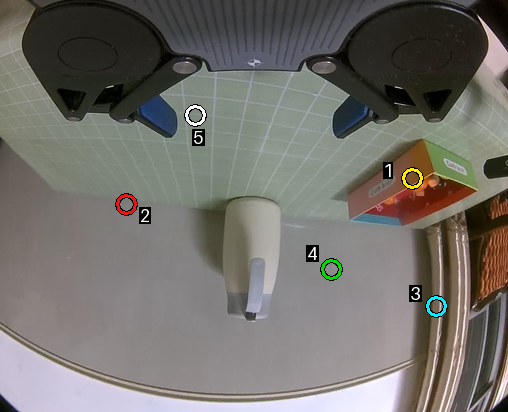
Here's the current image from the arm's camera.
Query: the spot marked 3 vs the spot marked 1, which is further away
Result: the spot marked 3
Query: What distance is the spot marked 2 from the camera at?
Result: 0.610 m
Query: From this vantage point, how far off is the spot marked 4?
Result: 0.666 m
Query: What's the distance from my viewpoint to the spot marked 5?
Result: 0.284 m
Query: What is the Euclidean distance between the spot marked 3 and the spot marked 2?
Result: 1.101 m
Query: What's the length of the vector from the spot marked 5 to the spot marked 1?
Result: 0.324 m
